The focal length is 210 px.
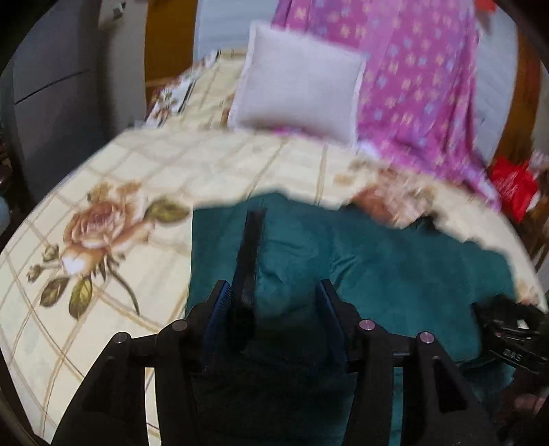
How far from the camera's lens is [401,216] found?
335 mm

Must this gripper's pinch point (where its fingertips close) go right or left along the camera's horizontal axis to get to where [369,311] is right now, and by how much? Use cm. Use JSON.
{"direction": "right", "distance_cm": 6.7}

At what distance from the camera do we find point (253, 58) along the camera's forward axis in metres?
0.485

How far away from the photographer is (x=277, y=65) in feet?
1.588

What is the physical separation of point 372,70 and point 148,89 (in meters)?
1.146

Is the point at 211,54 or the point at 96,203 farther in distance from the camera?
the point at 211,54

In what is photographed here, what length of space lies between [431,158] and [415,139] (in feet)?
0.347

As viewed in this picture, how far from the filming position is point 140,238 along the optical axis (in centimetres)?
23.6

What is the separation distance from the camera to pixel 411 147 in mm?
689

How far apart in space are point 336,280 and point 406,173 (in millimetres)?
515

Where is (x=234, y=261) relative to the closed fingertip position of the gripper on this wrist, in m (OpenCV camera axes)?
(-0.031, -0.011, 0.029)

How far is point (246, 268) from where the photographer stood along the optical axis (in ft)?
0.445

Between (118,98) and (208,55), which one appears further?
(118,98)

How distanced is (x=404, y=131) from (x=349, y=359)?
36.64 inches

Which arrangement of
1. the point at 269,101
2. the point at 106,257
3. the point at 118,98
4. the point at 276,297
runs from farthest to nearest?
the point at 118,98
the point at 269,101
the point at 106,257
the point at 276,297

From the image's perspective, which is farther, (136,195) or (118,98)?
(118,98)

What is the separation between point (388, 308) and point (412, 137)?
2.776ft

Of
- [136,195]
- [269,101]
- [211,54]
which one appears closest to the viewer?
[136,195]

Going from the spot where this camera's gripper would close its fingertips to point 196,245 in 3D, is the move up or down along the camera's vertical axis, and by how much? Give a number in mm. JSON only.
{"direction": "up", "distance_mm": 21}

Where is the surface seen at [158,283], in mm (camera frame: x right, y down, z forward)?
(-124, 57, 196)

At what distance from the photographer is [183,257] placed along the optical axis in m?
0.226

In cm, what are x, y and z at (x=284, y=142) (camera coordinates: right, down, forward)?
(2.5, -21.5, 48.8)

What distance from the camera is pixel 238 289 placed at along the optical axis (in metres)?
0.122

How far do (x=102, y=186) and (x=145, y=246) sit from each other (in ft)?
0.725

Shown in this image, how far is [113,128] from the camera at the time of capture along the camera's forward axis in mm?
1050

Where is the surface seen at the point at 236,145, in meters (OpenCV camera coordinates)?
(-0.087, -0.195, 0.455)

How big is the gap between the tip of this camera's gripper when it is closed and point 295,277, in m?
0.021
